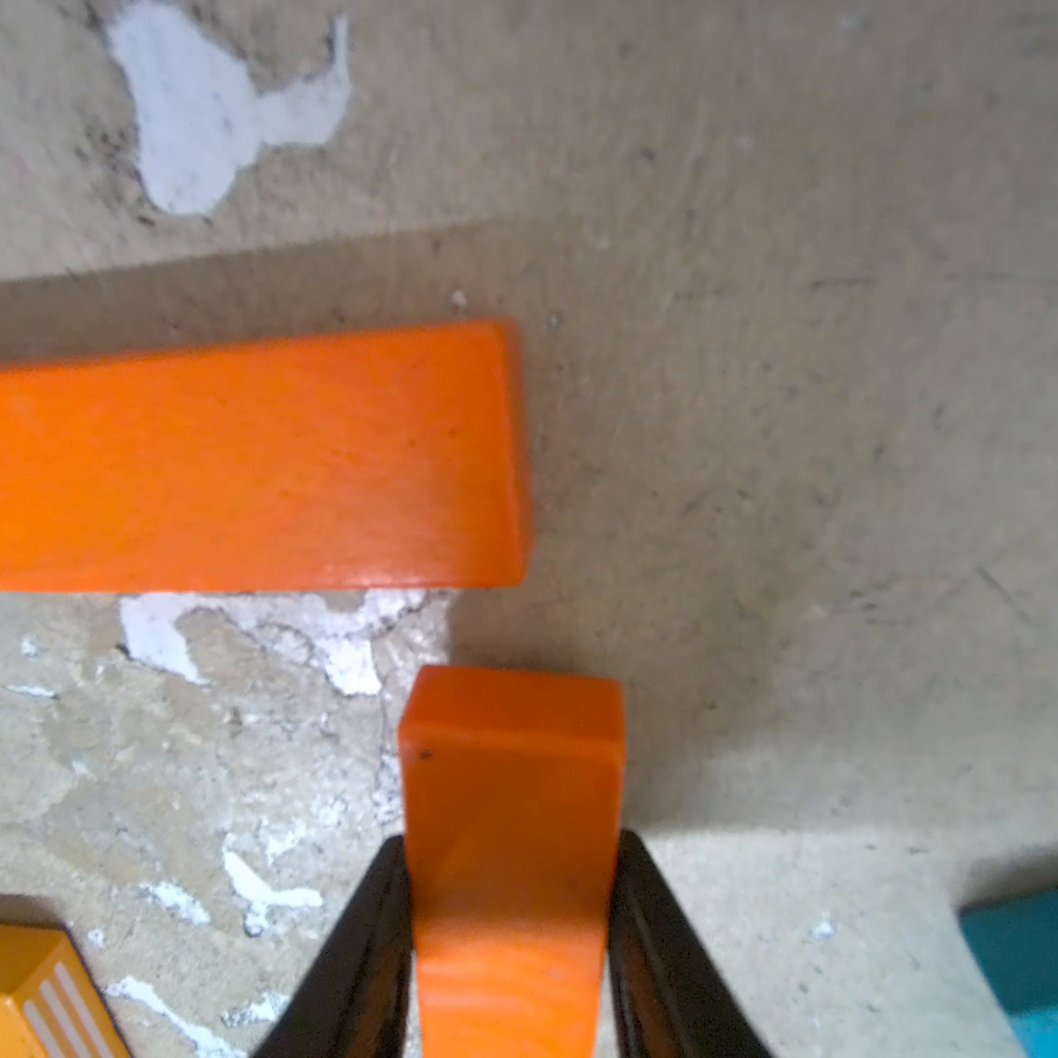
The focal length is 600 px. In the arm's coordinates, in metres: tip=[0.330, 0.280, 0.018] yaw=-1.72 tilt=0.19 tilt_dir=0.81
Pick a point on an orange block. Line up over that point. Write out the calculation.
Orange block: pixel (511, 759)
Where the gripper would land: (509, 865)
Gap right in the image ≈ 0.002 m
Gap up in the image ≈ 0.029 m
Image right, in the arm's axes = (cos(yaw), sin(yaw)) = (cos(-1.72), sin(-1.72)) = (-0.149, -0.989)
Image up, in the arm's axes = (-sin(yaw), cos(yaw)) = (0.989, -0.149)
Move = gap right × image right + gap up × image up = 0.002 × (-0.149, -0.989) + 0.029 × (0.989, -0.149) = (0.028, -0.006) m
New position = tip + move = (0.330, 0.280) + (0.028, -0.006) = (0.358, 0.274) m
Length of the move = √(0.028² + (-0.006)²) = 0.029 m
Lined up before moving (within 0.02 m)? 0.029 ≥ 0.02, so no
